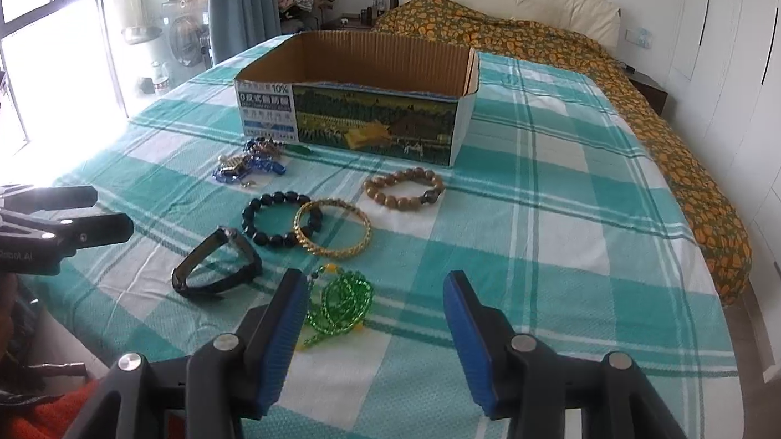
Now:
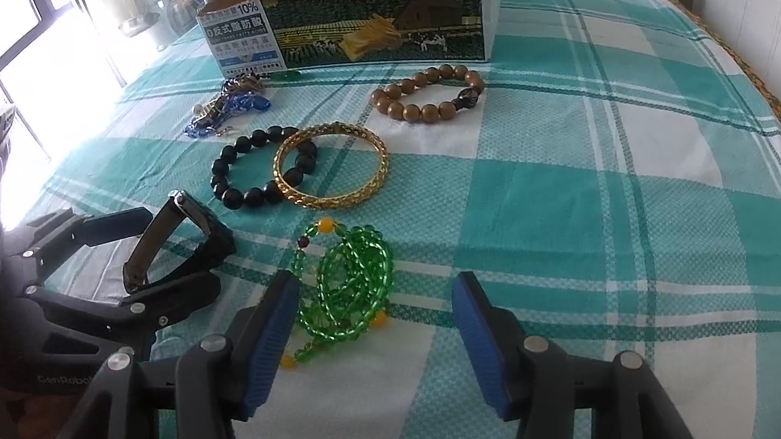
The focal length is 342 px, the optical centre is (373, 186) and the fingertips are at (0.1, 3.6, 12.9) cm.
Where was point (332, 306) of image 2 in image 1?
[331, 316]
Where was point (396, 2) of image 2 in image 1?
[393, 115]
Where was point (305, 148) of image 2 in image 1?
[315, 213]
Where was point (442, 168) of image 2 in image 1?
[405, 242]
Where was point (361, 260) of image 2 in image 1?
[352, 290]
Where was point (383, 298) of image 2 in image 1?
[362, 315]
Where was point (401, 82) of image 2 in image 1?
[385, 176]
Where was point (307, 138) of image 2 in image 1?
[317, 206]
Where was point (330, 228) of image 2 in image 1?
[333, 269]
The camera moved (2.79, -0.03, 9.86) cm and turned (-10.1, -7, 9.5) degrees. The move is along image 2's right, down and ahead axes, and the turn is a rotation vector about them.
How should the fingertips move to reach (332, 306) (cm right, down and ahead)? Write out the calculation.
Match in image 1: (331, 316)
Lens distortion: small
With the camera's turn undone = (331, 316) rotated by (10.1, 7, -9.5) degrees = (390, 252)
Shift in x = 390 - 332 = 58 px
Pixels from centre = 390 - 373 = 17 px
Depth = (focal length · move right - pixels from centre · move ahead) / shift = (342 · 2.79 - 17 · 9.86) / 58 = (954.18 - 167.62) / 58 = 786.56 / 58 = 13.6 cm
Right of the camera ≈ -1.7 cm
Down from the camera ≈ 5.0 cm
From the fingertips = (right, down, depth) - fingertips = (-1.7, 5.0, 13.6) - (0.1, 3.6, 12.9) = (-1.8, 1.4, 0.7) cm
Between the fingers? maybe
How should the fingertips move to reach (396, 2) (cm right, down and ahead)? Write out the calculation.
Match in image 1: (393, 115)
Lens distortion: too large to triangulate
Depth by eye ≈ 23.5 cm
Right of the camera ≈ 1.7 cm
Down from the camera ≈ -14.1 cm
From the fingertips = (right, down, depth) - fingertips = (1.7, -14.1, 23.5) - (0.1, 3.6, 12.9) = (1.6, -17.7, 10.6) cm
Between the fingers? no
